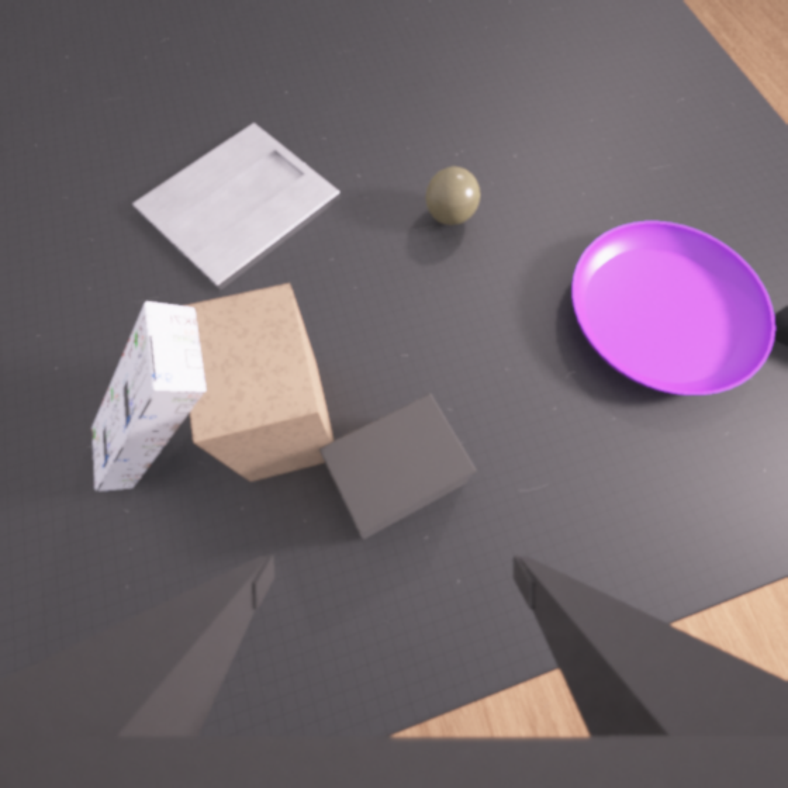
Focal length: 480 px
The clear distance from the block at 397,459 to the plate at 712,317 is 12.9 cm.
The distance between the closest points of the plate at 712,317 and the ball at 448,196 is 9.0 cm.
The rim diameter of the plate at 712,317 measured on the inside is 14.4 cm.
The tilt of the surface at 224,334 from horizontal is 0 deg.
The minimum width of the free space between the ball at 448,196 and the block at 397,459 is 15.9 cm.
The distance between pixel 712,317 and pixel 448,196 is 22.3 cm.
